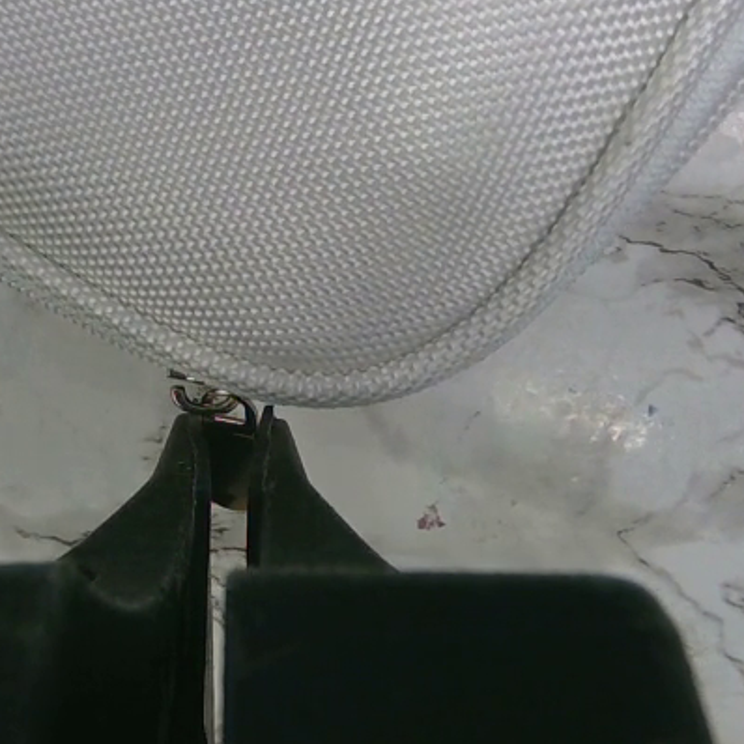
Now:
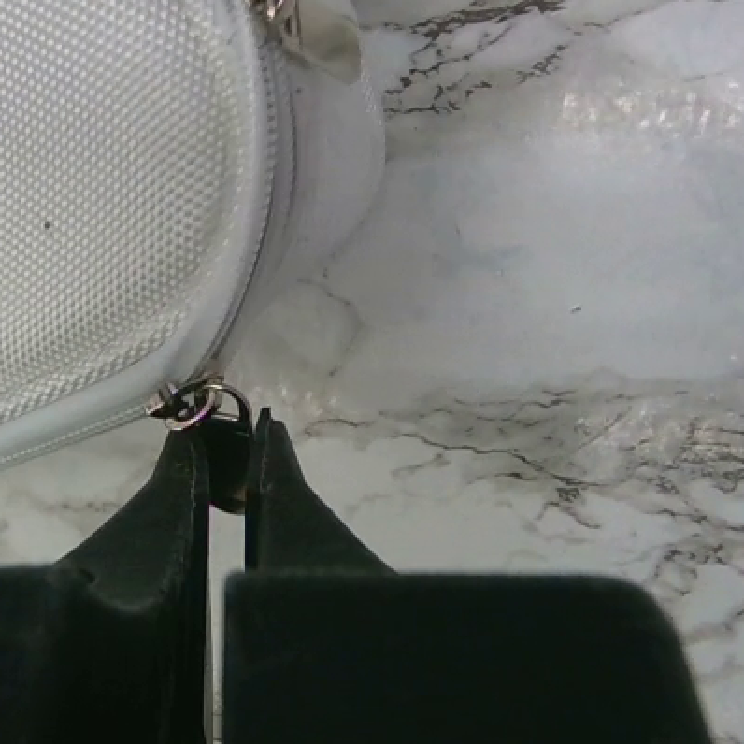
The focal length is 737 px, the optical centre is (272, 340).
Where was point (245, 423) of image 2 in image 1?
on the gripper
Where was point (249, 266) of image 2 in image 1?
moved
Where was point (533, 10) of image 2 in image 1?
out of view
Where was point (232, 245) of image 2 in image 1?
moved
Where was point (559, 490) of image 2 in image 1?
[740, 305]
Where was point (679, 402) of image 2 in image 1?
out of view
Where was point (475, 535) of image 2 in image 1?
[632, 346]
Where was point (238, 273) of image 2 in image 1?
moved
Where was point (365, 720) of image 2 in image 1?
on the gripper
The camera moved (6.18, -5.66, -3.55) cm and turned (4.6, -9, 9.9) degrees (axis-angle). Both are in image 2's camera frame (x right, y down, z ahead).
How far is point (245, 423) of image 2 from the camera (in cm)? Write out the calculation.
Same point in image 1: it moves with the camera, so can't triangulate
Estimated depth ≈ 13.5 cm
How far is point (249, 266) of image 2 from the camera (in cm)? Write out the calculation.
Same point in image 1: it moved, so can't triangulate
Estimated depth ≈ 10.7 cm
